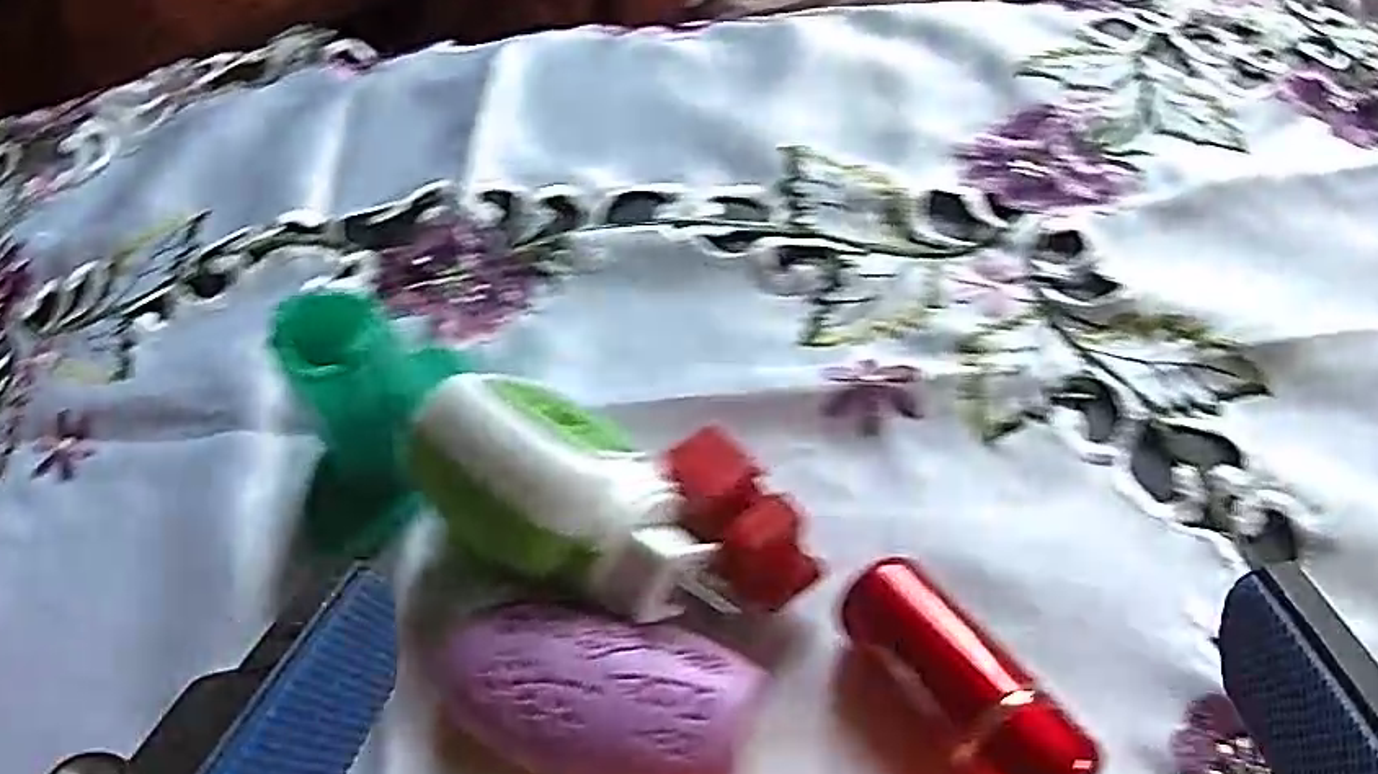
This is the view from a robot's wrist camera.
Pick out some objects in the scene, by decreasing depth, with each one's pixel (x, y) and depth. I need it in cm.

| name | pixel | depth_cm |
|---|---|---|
| red plastic block | [715, 479] | 23.2 |
| green plastic object | [363, 387] | 23.1 |
| red plastic block | [761, 559] | 22.5 |

